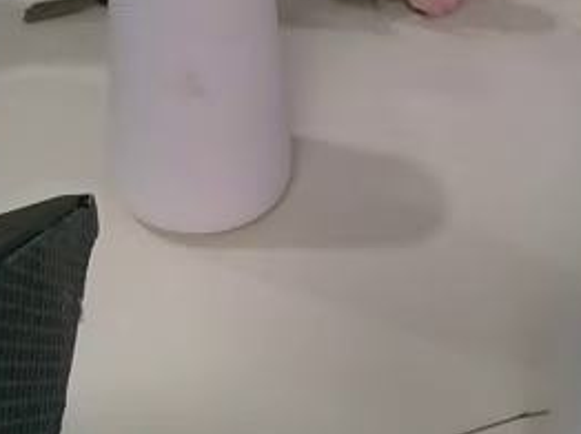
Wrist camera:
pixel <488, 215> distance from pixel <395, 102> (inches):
3.3
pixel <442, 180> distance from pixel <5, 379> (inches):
12.7
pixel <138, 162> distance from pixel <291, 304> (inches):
3.1
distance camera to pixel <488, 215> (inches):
14.5
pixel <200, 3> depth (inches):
11.5
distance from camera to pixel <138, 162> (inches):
13.2
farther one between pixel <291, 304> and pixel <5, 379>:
pixel <291, 304>
